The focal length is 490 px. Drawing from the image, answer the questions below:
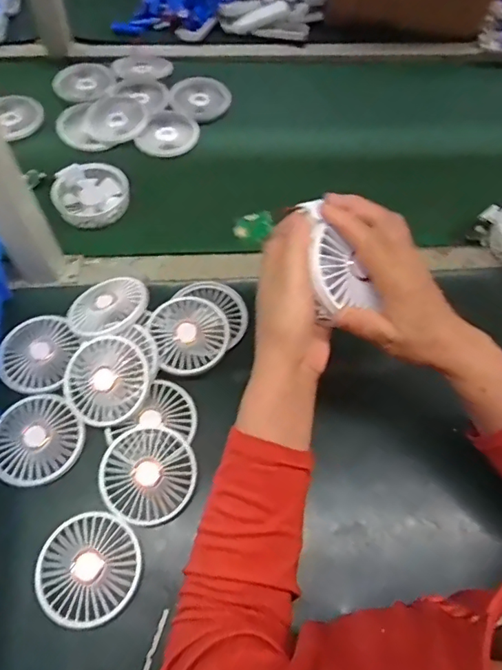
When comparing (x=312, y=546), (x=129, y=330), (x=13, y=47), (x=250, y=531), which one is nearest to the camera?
(x=250, y=531)

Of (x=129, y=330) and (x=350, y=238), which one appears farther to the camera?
(x=129, y=330)

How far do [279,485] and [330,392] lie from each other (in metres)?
0.170

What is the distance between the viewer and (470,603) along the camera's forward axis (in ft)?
1.060

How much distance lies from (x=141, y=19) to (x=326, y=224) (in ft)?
2.056

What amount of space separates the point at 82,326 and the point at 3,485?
168 mm

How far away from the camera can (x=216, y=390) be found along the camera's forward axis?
513 millimetres

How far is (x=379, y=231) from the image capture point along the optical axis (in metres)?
0.379

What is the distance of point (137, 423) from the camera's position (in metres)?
0.484

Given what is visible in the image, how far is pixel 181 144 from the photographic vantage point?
0.676 meters

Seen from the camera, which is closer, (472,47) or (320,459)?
(320,459)

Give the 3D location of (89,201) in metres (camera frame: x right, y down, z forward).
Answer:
(-0.205, -0.170, 0.617)

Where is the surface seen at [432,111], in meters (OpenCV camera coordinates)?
(0.286, -0.353, 0.767)

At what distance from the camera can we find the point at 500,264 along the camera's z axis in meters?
0.580

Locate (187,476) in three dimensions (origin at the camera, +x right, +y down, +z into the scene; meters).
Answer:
(-0.060, 0.133, 0.462)

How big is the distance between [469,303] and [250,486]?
0.377 metres

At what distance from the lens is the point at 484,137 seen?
29.99 inches

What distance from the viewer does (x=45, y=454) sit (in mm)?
469

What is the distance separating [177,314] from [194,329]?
26 millimetres

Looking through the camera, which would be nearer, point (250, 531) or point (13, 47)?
point (250, 531)

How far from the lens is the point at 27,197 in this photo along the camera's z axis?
1.546 ft

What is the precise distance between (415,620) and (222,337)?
1.003ft

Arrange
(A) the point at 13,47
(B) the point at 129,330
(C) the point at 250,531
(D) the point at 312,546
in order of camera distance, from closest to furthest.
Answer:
(C) the point at 250,531 < (D) the point at 312,546 < (B) the point at 129,330 < (A) the point at 13,47
